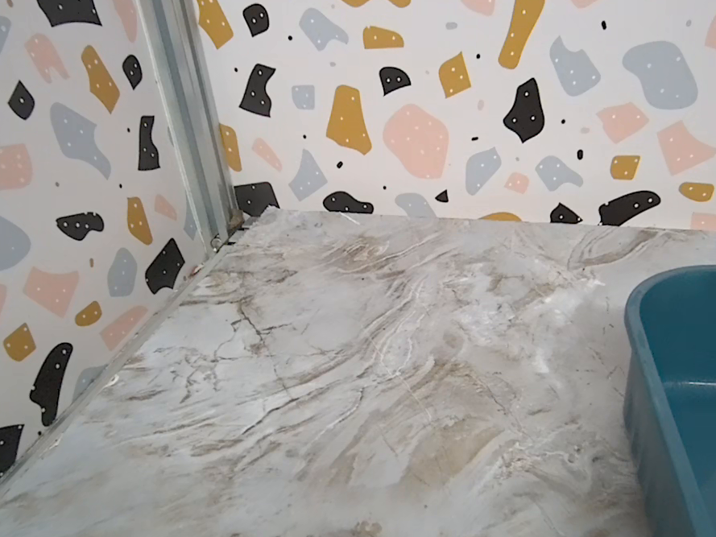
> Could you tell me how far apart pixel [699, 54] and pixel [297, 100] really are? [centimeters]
31.2 centimetres
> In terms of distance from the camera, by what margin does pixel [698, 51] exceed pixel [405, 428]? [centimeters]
13.2 centimetres.
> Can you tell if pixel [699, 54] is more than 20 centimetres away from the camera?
yes
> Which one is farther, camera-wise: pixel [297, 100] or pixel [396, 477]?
I think pixel [297, 100].
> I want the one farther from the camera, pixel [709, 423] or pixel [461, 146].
Looks like pixel [461, 146].
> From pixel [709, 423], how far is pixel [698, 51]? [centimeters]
About 27.3 centimetres.
